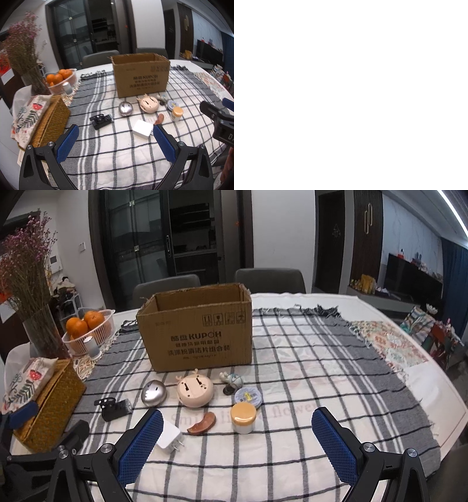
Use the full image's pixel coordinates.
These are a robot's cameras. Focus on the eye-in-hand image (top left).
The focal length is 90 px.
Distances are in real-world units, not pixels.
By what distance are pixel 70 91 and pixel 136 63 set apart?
1.239 feet

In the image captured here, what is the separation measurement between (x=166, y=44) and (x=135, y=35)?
2472 mm

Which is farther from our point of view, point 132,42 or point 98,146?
point 132,42

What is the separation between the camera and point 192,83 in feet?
1.338

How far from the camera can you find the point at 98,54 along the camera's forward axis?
0.755 meters

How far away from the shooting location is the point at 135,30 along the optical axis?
117.8 cm

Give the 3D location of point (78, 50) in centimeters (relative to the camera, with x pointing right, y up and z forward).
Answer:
(-72.3, 92.8, 143.9)

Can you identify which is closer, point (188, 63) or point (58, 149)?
point (58, 149)

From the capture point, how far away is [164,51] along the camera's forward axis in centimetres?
76.7

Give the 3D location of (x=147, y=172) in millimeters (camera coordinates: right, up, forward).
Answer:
(80, -185, 162)

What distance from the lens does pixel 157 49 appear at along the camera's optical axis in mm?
768

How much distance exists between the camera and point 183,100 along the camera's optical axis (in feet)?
1.063

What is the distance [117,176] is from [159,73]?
37.3 cm

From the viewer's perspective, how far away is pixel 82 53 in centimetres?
149.0

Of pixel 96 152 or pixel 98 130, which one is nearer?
pixel 96 152

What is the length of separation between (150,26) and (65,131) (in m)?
1.810

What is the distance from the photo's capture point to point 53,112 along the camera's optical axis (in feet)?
0.805
